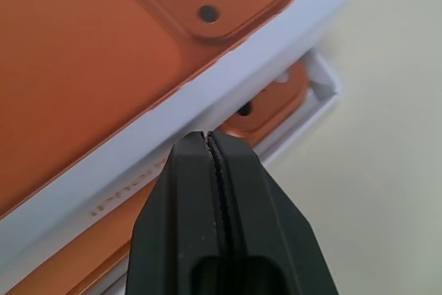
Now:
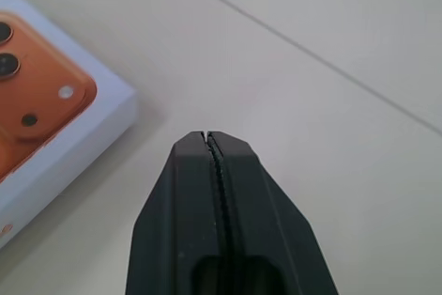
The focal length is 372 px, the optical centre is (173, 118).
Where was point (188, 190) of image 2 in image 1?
on the gripper
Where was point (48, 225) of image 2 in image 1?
hidden
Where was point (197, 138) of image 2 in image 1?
on the gripper
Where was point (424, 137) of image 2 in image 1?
out of view
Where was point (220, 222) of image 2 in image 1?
on the gripper
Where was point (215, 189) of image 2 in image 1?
on the gripper
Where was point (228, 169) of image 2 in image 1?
on the gripper
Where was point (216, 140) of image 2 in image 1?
on the gripper
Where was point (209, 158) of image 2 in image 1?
on the gripper
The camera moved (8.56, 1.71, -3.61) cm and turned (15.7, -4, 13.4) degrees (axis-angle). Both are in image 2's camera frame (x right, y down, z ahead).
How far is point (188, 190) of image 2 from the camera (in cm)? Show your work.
In image 1: it moves with the camera, so can't triangulate
Depth ~ 6.9 cm
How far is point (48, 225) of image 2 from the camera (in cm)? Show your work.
In image 1: hidden, so can't triangulate
Depth ~ 16.9 cm
